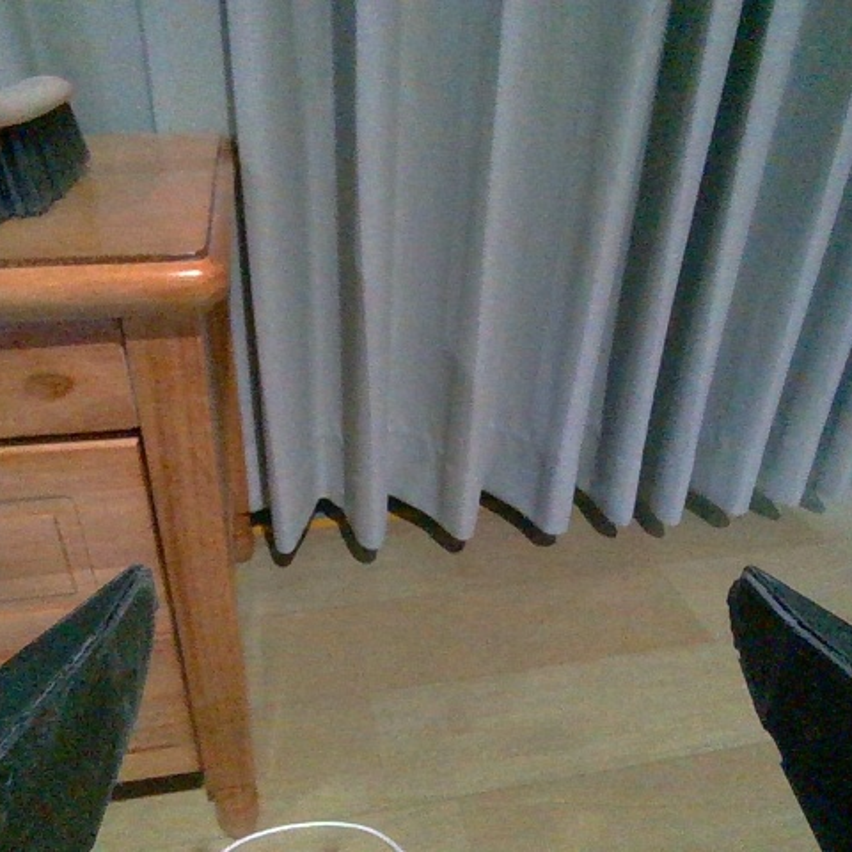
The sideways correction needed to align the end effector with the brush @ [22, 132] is 22.6 cm left.
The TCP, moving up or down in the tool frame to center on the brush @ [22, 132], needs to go 1.6 cm up.
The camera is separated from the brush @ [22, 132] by 42.5 cm.
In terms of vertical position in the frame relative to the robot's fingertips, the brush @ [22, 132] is further up.
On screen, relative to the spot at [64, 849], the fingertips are higher.
